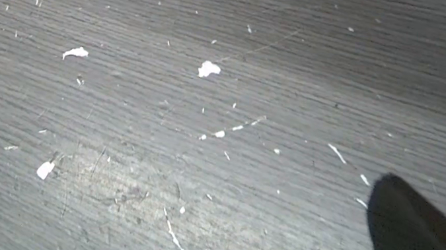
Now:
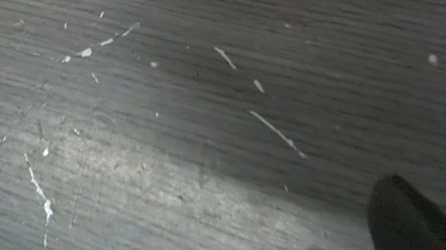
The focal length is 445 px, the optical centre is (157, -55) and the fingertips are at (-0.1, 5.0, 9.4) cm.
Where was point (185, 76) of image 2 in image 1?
[303, 164]
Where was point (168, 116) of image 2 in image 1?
[288, 194]
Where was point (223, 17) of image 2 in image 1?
[336, 121]
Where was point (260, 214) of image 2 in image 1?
out of view
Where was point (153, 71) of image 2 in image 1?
[276, 156]
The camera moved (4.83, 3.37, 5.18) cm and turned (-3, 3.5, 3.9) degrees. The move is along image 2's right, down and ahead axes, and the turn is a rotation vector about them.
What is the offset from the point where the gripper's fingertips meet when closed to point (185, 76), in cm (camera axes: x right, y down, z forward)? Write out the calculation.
In image 1: (303, 164)
Lens distortion: small
Corrected for the turn = (303, 164) rotated by (3, -3.5, -3.9) degrees = (284, 123)
Shift in x = 284 − 185 = 99 px
Pixels from centre = 284 − 157 = 127 px
Depth = (focal length × move right − pixels from centre × move ahead) / shift = (445 × 4.83 − 127 × 5.18) / 99 = (2149.35 − 657.86) / 99 = 1491.49 / 99 = 15.1 cm
Right of the camera ≈ 0.9 cm
Down from the camera ≈ 4.2 cm
From the fingertips = (right, down, depth) − fingertips = (0.9, 4.2, 15.1) − (-0.1, 5.0, 9.4) = (1.0, -0.8, 5.7) cm
Between the fingers? no
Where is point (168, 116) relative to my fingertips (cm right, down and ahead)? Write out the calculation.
In image 1: (288, 194)
Lens distortion: small
Corrected for the turn = (288, 194) rotated by (3, -3.5, -3.9) degrees = (271, 152)
Shift in x = 271 − 168 = 103 px
Pixels from centre = 271 − 157 = 114 px
Depth = (focal length × move right − pixels from centre × move ahead) / shift = (445 × 4.83 − 114 × 5.18) / 103 = (2149.35 − 590.52) / 103 = 1558.83 / 103 = 15.1 cm
Right of the camera ≈ 0.4 cm
Down from the camera ≈ 5.4 cm
From the fingertips = (right, down, depth) − fingertips = (0.4, 5.4, 15.1) − (-0.1, 5.0, 9.4) = (0.5, 0.4, 5.7) cm
Between the fingers? no
